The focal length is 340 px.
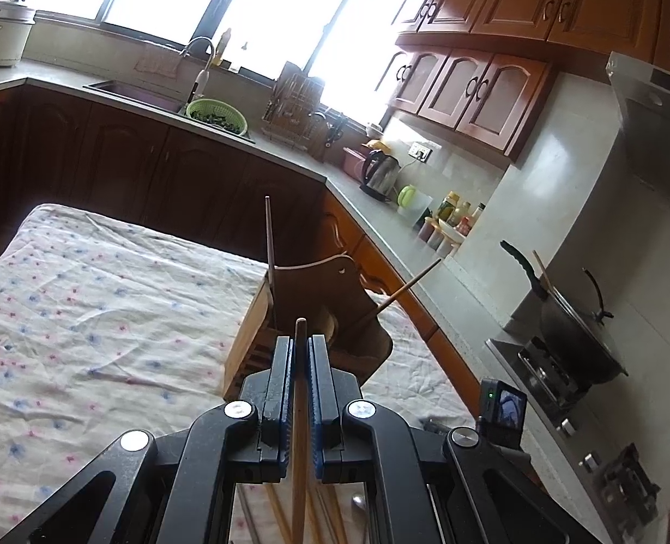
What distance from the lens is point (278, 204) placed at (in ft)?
4.747

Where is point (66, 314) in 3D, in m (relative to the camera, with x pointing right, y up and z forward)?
(-0.302, -0.053, 0.292)

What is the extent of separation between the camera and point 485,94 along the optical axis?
3.651 ft

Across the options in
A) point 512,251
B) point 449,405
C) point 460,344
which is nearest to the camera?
point 449,405

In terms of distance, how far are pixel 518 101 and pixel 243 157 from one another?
1104mm

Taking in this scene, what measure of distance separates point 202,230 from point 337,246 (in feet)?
2.023

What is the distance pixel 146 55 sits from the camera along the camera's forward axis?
4.200ft

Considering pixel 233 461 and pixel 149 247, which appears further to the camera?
pixel 149 247

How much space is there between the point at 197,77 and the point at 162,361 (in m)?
1.557

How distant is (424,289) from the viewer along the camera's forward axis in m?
0.851

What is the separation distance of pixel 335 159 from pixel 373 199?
45.2 centimetres

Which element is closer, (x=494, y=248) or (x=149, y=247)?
(x=149, y=247)

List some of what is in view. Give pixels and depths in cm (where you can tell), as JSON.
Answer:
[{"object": "spoon", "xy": [360, 503]}, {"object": "wooden chopstick", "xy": [297, 473]}, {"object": "kettle", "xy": [380, 174], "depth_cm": 160.8}, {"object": "stove", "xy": [547, 378], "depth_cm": 72.6}, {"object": "floral cloth", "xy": [84, 315], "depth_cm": 31.0}, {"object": "wooden utensil holder", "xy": [252, 326], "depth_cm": 32.5}]

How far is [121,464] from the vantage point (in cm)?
4.9

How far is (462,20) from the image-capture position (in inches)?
43.24

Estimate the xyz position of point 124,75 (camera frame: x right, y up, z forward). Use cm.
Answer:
(-107.7, 103.7, 128.8)

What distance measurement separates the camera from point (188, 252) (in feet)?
1.735

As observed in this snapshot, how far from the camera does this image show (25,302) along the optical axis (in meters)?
0.261
